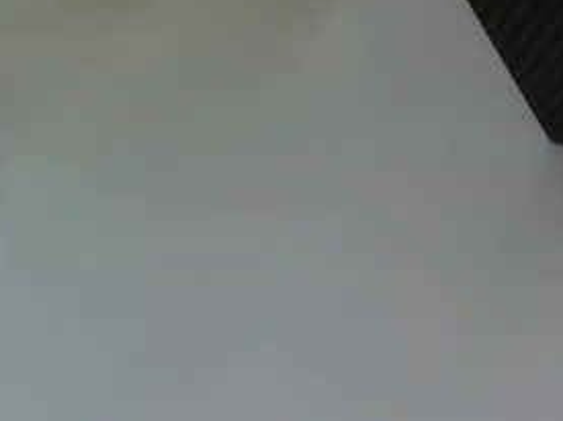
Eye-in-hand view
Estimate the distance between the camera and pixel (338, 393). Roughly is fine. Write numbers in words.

Twenty-four centimetres.

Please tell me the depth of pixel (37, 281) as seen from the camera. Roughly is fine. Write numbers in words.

Twenty-eight centimetres.

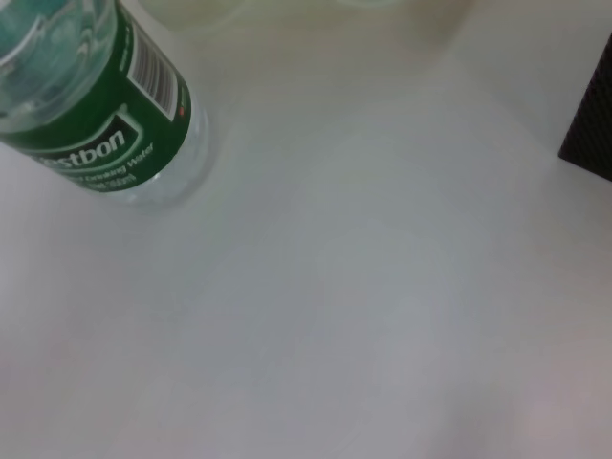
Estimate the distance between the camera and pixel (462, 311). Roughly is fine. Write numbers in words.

Twenty-one centimetres.

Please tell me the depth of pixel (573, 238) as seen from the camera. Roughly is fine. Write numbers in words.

Twenty-one centimetres.

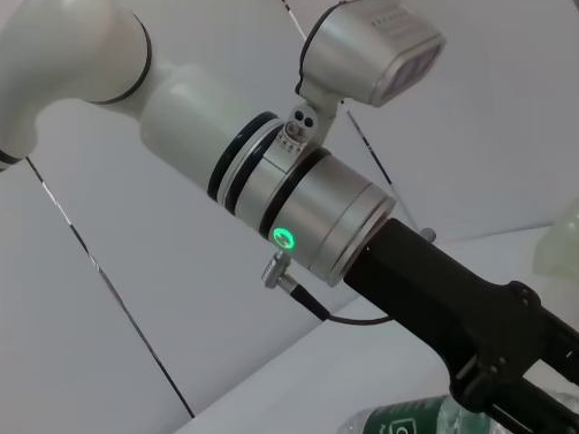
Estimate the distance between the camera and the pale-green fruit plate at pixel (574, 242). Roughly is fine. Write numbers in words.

Fifty-six centimetres.

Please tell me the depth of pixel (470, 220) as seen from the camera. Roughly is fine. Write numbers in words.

Eighty-nine centimetres.

